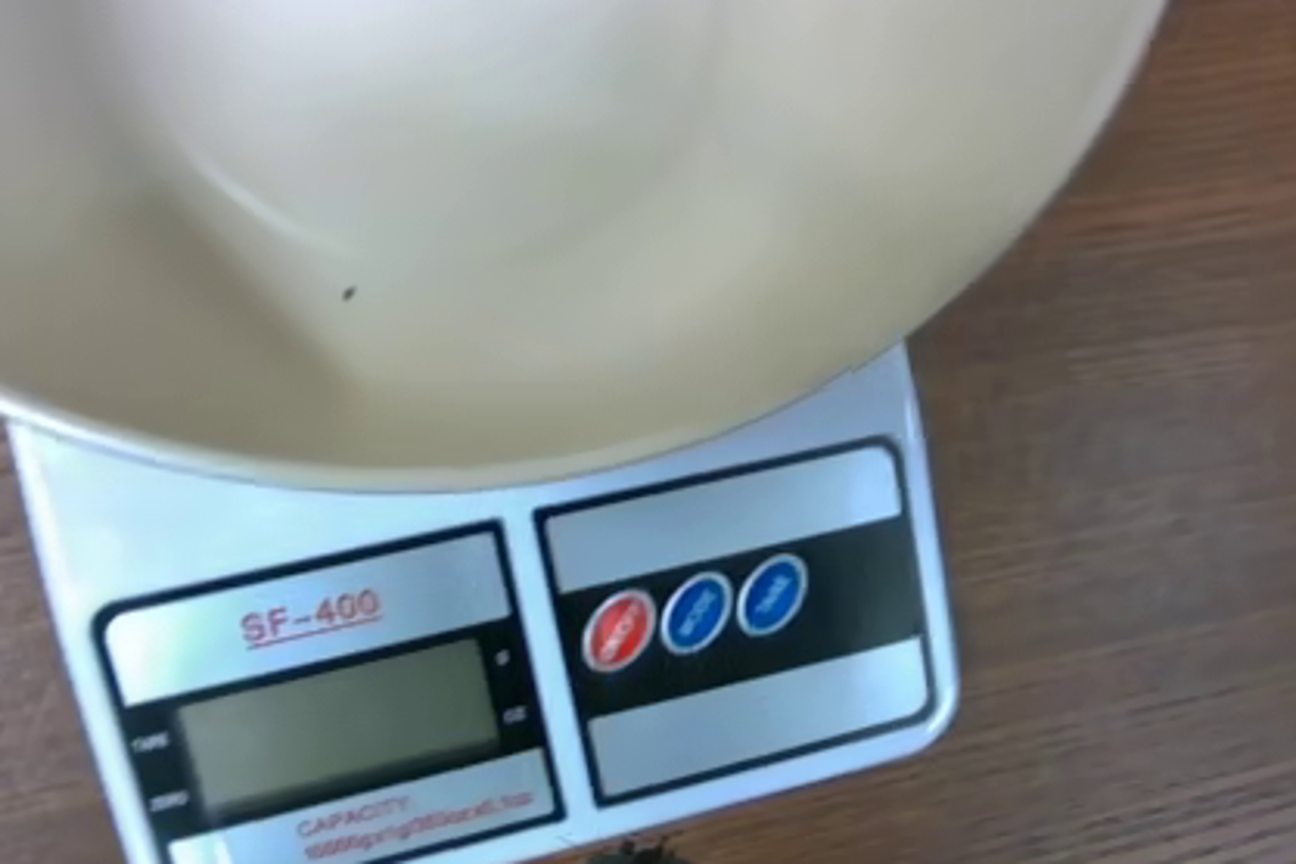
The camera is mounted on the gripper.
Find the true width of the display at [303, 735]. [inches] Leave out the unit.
0.7
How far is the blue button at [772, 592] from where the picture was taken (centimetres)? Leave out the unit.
18.3
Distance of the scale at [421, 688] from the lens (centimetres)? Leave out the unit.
17.3
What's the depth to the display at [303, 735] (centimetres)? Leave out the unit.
17.0
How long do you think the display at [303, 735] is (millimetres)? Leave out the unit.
50
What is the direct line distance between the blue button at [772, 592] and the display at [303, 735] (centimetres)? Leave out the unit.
8.5
